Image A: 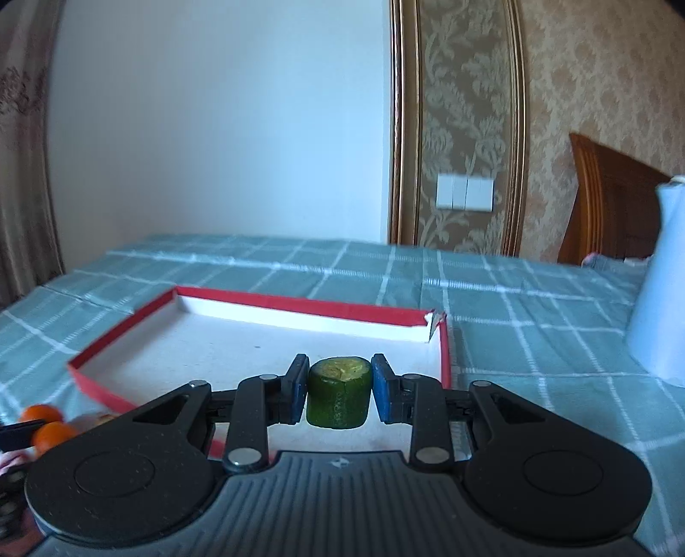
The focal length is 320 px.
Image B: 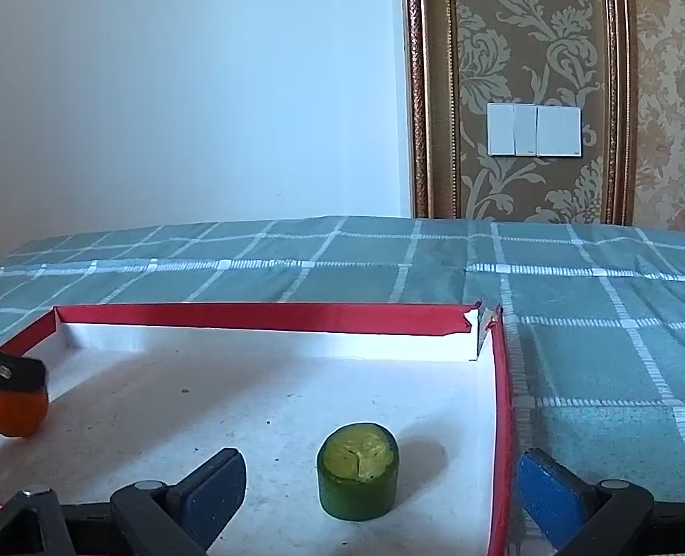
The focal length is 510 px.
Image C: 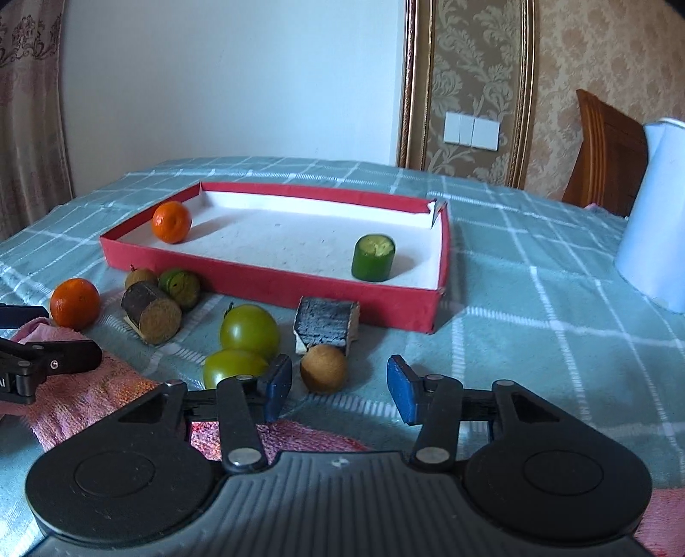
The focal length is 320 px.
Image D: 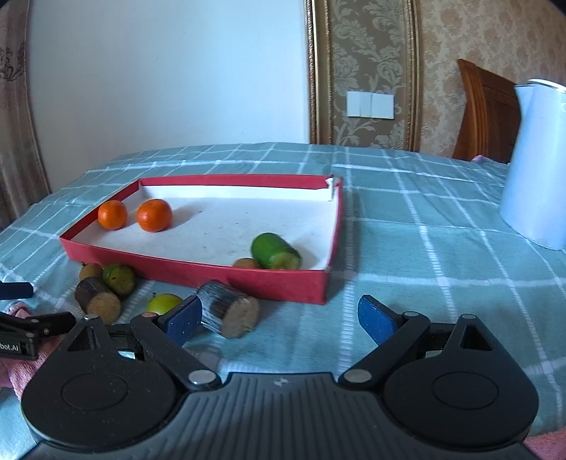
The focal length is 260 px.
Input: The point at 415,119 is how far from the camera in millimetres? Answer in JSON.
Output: {"answer_mm": 816}
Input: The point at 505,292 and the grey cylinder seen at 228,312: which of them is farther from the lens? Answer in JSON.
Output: {"answer": "point at 505,292"}
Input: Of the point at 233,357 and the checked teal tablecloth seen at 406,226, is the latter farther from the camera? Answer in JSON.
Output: {"answer": true}
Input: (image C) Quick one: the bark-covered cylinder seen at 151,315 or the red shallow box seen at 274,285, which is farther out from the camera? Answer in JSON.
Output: {"answer": "red shallow box"}
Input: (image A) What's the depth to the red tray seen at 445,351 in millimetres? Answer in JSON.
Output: {"answer_mm": 253}
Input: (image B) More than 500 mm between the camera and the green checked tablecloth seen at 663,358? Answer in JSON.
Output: {"answer": false}
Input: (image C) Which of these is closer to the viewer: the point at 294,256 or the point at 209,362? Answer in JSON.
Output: {"answer": "point at 209,362"}
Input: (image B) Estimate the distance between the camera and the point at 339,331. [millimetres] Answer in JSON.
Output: {"answer_mm": 310}
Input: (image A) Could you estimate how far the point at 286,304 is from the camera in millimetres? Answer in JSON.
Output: {"answer_mm": 344}
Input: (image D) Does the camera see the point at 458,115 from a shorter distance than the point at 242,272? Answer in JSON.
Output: {"answer": false}
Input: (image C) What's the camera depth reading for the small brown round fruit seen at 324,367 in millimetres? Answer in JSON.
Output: {"answer_mm": 156}
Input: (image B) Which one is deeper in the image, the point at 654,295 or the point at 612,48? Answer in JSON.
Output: {"answer": "point at 612,48"}
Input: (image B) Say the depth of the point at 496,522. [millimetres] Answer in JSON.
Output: {"answer_mm": 147}
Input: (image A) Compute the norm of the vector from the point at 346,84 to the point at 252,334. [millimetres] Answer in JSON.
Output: {"answer_mm": 763}
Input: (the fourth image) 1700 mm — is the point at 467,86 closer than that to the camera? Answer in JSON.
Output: {"answer": true}
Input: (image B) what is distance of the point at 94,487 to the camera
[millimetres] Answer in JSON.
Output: {"answer_mm": 216}
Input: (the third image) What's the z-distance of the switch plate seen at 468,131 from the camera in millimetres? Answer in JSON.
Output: {"answer_mm": 789}
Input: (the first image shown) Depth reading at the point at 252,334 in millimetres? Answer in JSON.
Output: {"answer_mm": 330}
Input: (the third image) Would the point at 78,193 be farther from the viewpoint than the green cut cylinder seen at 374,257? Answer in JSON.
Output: {"answer": true}
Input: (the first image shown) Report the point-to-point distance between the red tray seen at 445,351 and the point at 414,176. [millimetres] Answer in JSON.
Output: {"answer_mm": 642}
